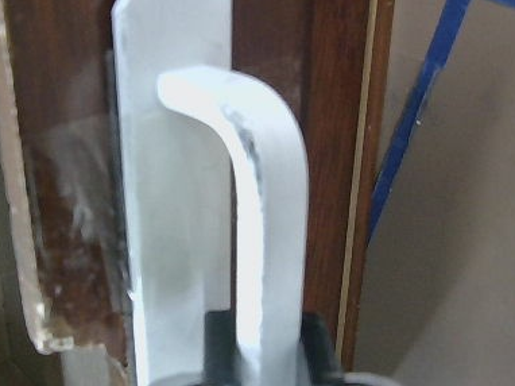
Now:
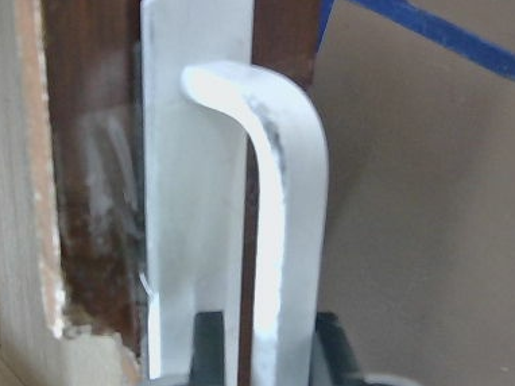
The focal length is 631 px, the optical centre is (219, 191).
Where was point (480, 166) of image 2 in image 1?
out of view
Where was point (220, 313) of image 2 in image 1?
moved
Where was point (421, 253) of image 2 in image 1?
out of view
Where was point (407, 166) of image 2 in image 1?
out of view
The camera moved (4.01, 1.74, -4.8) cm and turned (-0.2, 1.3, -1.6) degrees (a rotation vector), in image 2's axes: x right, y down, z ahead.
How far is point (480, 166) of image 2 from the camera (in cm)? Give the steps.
Same point in image 1: out of view, so can't triangulate
Estimated depth ~ 25.9 cm
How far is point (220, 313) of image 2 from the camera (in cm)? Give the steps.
Same point in image 1: it moved, so can't triangulate
Estimated depth ~ 14.9 cm
